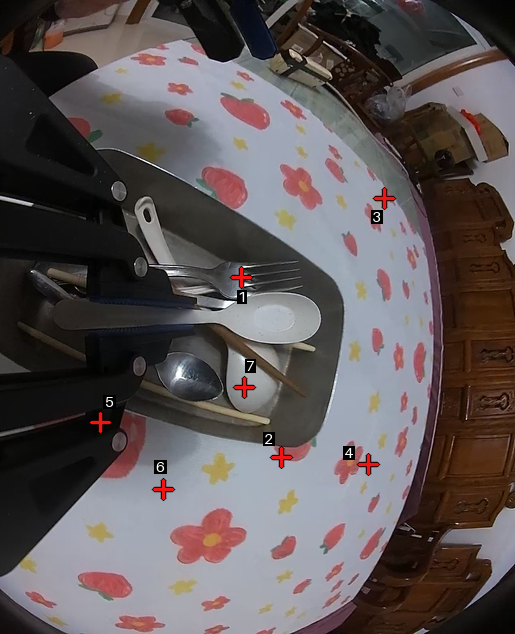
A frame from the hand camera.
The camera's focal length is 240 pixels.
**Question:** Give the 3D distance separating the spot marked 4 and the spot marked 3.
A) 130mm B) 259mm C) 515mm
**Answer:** C)

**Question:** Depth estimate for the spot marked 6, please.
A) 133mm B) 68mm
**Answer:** A)

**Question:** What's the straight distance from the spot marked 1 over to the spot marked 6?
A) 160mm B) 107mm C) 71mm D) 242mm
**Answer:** A)

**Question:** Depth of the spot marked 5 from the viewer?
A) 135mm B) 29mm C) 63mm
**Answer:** C)

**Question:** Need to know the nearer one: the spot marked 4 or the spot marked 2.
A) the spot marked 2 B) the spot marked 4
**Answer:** A)

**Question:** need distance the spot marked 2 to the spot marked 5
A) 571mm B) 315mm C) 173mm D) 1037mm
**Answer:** C)

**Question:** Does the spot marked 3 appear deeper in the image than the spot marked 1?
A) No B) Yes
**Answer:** B)

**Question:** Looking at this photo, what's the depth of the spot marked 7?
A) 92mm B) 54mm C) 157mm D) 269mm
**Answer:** C)

